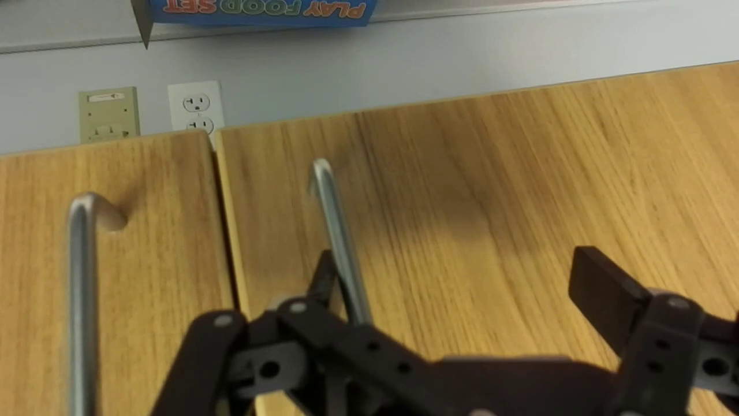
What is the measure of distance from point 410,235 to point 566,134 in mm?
100

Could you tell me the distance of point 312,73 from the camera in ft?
2.096

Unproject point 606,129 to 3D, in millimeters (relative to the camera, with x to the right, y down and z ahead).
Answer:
(120, -40, 216)

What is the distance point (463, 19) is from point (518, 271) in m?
0.662

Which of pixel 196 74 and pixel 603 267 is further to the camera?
pixel 196 74

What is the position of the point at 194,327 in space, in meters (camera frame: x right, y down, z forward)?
(-0.043, 0.029, 0.105)

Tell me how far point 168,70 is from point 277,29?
0.172 m

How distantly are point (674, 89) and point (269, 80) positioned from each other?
0.515 m

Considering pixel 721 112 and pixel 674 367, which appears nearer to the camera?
pixel 674 367

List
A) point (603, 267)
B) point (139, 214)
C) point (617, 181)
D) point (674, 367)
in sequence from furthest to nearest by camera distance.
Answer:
point (617, 181) > point (139, 214) > point (603, 267) > point (674, 367)

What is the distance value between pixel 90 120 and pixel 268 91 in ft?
0.759

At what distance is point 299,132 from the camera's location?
18.6 centimetres

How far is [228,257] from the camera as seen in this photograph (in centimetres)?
16.5

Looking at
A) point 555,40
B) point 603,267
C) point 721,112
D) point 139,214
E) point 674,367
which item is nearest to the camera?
point 674,367

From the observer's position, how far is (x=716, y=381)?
11.3 cm

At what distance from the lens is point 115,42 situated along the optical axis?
60.1 centimetres

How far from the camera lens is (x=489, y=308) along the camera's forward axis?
6.70 inches

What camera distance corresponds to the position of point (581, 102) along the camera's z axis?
22.0 cm

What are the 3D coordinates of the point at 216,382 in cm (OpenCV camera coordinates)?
(-3.2, 3.6, 8.7)

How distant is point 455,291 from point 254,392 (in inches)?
3.49

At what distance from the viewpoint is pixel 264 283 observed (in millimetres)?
160

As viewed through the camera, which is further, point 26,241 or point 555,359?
point 26,241

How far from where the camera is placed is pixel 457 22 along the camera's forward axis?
0.725m
